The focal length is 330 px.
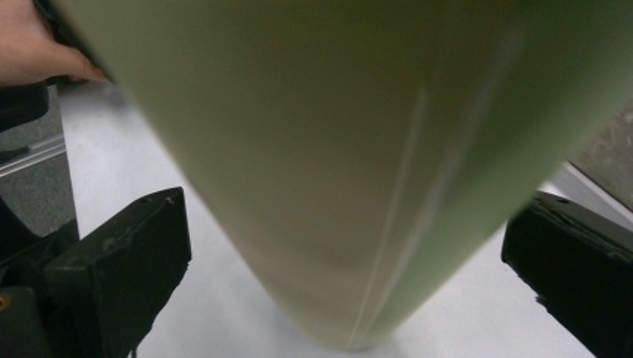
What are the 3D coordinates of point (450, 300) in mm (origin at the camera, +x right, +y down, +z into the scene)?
(73, 67, 176)

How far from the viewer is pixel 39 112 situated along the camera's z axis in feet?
1.032

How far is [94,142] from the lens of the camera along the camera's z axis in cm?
25.8

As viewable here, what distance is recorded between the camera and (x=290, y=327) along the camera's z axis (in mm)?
174

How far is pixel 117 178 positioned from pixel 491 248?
0.258 meters

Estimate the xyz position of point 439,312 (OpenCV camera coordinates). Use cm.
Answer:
(6.6, 7.2, 17.3)

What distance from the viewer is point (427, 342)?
16.6 centimetres

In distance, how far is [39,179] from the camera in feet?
4.019

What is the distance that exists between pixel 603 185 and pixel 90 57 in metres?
0.371

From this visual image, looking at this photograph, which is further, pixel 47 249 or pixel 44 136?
pixel 44 136

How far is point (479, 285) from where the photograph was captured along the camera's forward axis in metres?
0.179

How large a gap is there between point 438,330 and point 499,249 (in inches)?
2.43

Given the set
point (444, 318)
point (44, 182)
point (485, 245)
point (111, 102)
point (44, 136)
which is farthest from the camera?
point (44, 136)

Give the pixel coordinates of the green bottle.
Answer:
(329, 149)

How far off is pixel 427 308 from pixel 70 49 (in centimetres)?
30.7

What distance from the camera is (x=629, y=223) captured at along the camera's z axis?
192mm

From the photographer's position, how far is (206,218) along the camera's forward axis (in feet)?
0.704

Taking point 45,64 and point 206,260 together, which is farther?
point 45,64
